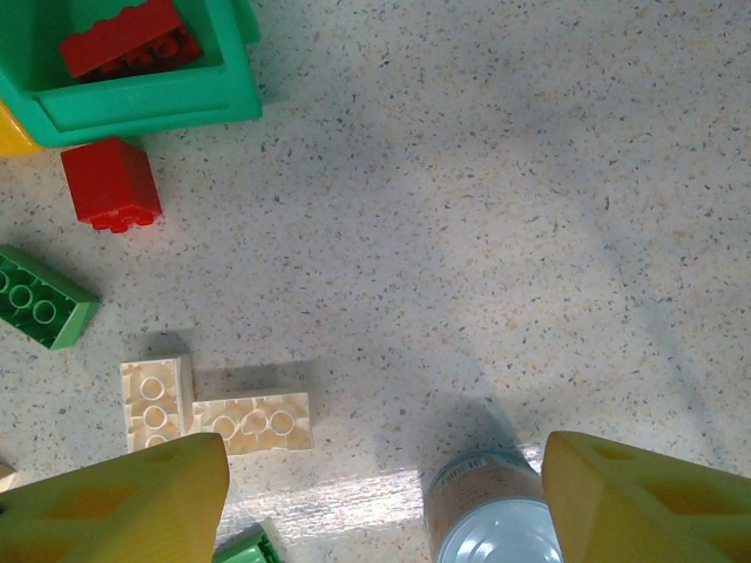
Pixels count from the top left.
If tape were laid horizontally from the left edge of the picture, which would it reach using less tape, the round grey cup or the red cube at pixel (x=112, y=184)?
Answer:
The red cube
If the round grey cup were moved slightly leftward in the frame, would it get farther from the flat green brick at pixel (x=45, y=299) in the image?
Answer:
No
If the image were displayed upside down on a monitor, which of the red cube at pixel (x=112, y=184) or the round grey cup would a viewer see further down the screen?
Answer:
The red cube
